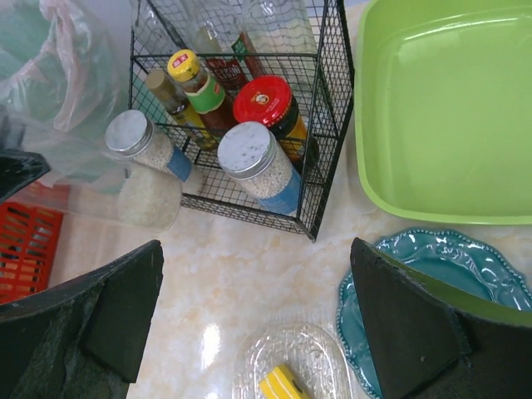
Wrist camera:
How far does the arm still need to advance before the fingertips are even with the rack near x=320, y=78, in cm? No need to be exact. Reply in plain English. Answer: The forward distance from the fingertips along the gripper's axis to the rack near x=320, y=78 is 24 centimeters.
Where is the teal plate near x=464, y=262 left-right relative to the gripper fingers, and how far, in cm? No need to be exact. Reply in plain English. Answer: The left/right displacement of the teal plate near x=464, y=262 relative to the tool tip is 23 centimeters right.
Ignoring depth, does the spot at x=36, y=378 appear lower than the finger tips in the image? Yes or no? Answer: Yes.
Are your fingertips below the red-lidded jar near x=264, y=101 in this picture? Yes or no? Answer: Yes.
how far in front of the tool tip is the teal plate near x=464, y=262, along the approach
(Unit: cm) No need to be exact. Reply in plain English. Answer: Along the tool axis, the teal plate near x=464, y=262 sits beyond the tool tip by 10 centimeters.
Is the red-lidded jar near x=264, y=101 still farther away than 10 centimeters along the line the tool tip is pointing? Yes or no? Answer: Yes.
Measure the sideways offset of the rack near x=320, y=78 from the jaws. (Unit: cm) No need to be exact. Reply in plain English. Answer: Compared with the fingertips, the rack near x=320, y=78 sits off to the side by 6 centimeters right.
